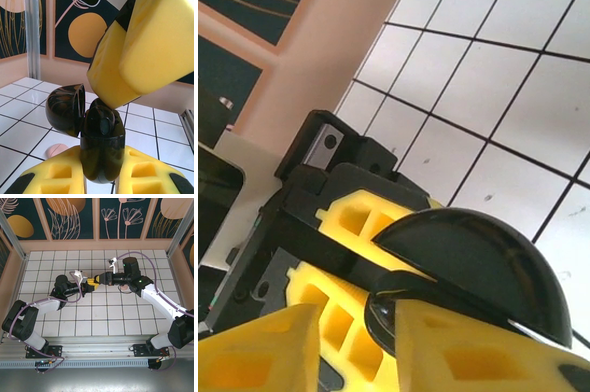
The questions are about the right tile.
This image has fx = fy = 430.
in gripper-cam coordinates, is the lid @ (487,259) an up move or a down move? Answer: Up.
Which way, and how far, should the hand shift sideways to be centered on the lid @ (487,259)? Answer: 1.1 inches right.
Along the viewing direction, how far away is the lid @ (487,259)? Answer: 3.4 inches.
